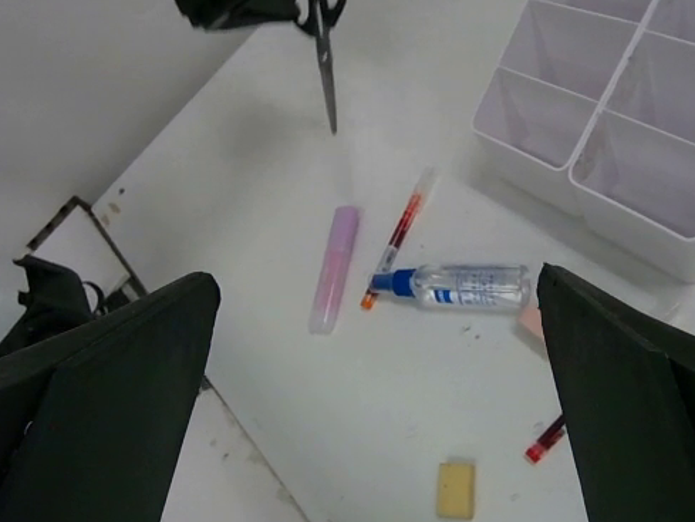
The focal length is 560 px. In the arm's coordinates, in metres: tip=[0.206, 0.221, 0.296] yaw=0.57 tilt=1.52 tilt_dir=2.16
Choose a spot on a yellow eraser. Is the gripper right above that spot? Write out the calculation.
Yellow eraser: pixel (455, 475)
Where the gripper would land: (573, 475)
Gap right in the picture ≈ -0.075 m
Gap up in the picture ≈ 0.005 m
Picture right, in the arm's axes = (cos(yaw), sin(yaw)) = (cos(0.57), sin(0.57)) = (0.842, 0.540)
Picture up, in the arm's axes = (-sin(yaw), cos(yaw)) = (-0.540, 0.842)
Move = gap right * picture right + gap up * picture up = -0.075 * (0.842, 0.540) + 0.005 * (-0.540, 0.842) = (-0.066, -0.036) m
New position = tip + move = (0.206, 0.221) + (-0.066, -0.036) = (0.140, 0.185) m
Distance to move = sqrt((-0.066)^2 + (-0.036)^2) = 0.075 m
Lined up (within 0.02 m)? 0.075 >= 0.02, so no
